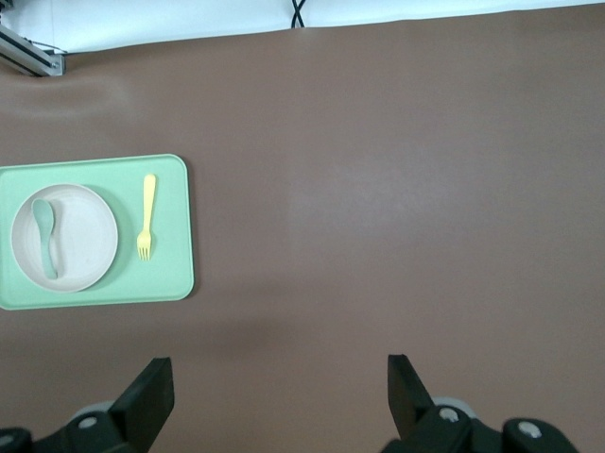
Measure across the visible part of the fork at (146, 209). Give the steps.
Actual size ≈ 15.7 cm
Edge pixels: (142, 259), (149, 174)
Size in the image = √((149 − 142)² + (259 − 174)²) = 85 px
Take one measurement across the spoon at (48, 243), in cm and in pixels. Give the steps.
Actual size ≈ 14.5 cm
Edge pixels: (41, 200), (54, 279)
Size in the image = √((54 − 41)² + (279 − 200)²) = 80 px
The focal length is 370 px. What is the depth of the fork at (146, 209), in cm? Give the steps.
Depth = focal length × actual size / size in the image = 370 × 15.7 / 85 = 68.3 cm
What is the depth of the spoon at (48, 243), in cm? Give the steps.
Depth = focal length × actual size / size in the image = 370 × 14.5 / 80 = 67.1 cm
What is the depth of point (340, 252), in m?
0.655
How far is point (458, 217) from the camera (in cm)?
64.7
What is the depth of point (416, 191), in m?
0.651
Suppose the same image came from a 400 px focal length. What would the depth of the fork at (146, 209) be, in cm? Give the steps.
Depth = focal length × actual size / size in the image = 400 × 15.7 / 85 = 73.9 cm
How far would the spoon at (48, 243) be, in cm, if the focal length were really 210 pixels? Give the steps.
Depth = focal length × actual size / size in the image = 210 × 14.5 / 80 = 38.1 cm
